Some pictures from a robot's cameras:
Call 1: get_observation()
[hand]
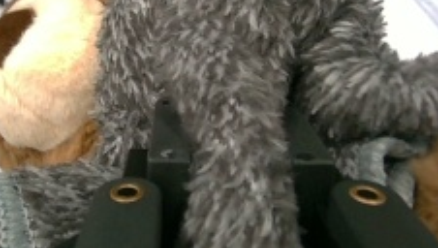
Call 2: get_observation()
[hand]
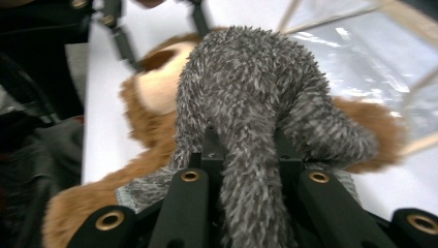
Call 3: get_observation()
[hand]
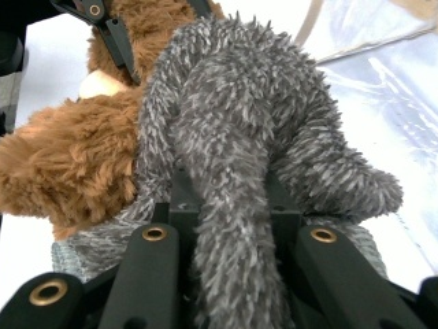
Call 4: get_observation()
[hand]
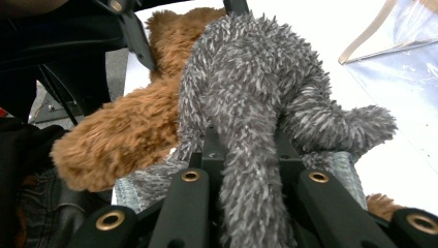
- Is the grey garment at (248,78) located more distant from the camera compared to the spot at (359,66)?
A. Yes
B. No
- B. No
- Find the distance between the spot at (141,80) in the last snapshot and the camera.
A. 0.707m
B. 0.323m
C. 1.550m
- B. 0.323m
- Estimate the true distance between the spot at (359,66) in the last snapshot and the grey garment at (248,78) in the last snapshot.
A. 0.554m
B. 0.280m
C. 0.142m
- B. 0.280m
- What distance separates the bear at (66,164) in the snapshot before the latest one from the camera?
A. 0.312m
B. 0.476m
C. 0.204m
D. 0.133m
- D. 0.133m
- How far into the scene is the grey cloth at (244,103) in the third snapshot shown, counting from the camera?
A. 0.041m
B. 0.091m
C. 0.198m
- B. 0.091m
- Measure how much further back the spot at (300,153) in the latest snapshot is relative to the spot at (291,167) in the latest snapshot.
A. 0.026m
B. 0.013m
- A. 0.026m
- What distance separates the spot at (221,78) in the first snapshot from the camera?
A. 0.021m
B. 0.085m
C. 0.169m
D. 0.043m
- B. 0.085m
